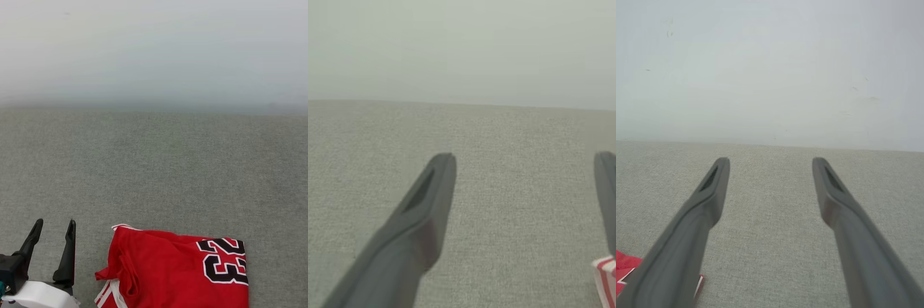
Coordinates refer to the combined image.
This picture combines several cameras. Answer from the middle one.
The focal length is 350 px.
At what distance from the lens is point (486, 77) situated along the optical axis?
0.656 meters

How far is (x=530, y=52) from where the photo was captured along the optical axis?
0.618 meters

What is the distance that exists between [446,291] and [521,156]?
17.1 centimetres

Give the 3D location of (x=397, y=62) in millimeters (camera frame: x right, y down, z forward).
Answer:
(-113, -167, 665)

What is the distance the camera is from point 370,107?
498 mm

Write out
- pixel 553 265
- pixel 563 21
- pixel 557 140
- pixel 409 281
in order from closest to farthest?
pixel 409 281 → pixel 553 265 → pixel 557 140 → pixel 563 21

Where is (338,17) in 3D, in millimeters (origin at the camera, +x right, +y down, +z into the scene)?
(-204, -231, 636)

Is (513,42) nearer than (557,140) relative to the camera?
No

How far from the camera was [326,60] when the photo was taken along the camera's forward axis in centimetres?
68.3

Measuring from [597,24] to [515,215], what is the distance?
17.22 inches

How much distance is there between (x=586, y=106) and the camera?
66.0 cm

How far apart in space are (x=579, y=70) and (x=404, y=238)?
2.020 ft

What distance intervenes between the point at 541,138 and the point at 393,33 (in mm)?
364

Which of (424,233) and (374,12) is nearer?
(424,233)

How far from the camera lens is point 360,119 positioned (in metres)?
0.463

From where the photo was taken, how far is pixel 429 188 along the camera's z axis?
0.299 feet

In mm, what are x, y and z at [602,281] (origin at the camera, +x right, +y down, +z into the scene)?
(93, 85, 228)

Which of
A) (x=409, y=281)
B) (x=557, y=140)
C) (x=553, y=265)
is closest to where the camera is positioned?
(x=409, y=281)

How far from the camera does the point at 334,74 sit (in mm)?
695

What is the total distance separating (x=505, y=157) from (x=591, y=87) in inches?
14.14

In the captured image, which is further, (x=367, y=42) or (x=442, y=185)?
(x=367, y=42)

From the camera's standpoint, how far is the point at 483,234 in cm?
27.9

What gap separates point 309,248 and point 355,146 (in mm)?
141
